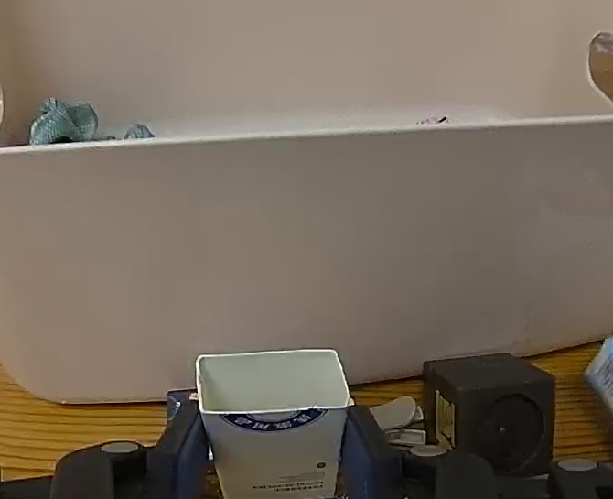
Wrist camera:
**depth check: the point at (524, 284) vs the point at (596, 346), which is farther**
point at (596, 346)

**The small white open-topped box @ (273, 422) from the point at (505, 332), distance? Answer in m. Just the number.**
0.125

**Please compute the straight-line distance between the point at (330, 200) and the point at (581, 107). Answer in m. Just the number.**
0.215

